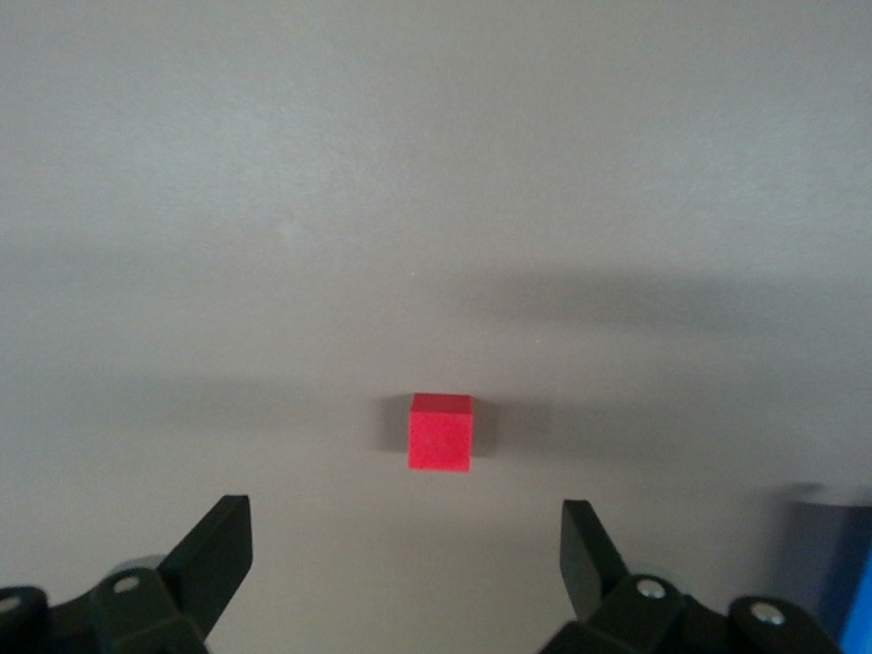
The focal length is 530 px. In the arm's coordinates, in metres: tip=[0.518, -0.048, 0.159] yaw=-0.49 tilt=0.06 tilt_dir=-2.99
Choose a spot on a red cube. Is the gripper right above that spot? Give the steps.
Red cube: pixel (440, 418)
Where the gripper would land: (431, 423)
Offset right in the image ≈ 0.005 m
Offset up in the image ≈ 0.003 m
Image right, in the arm's axes = (cos(yaw), sin(yaw)) = (cos(-0.49), sin(-0.49)) = (0.882, -0.471)
Image up, in the arm's axes = (-sin(yaw), cos(yaw)) = (0.471, 0.882)
Move = offset right × image right + offset up × image up = 0.005 × (0.882, -0.471) + 0.003 × (0.471, 0.882) = (0.006, 0.000) m
New position = tip + move = (0.518, -0.048) + (0.006, 0.000) = (0.524, -0.048) m
Distance to move = √(0.006² + 0.000²) = 0.006 m
Lined up (within 0.02 m)? 0.006 < 0.02, so yes
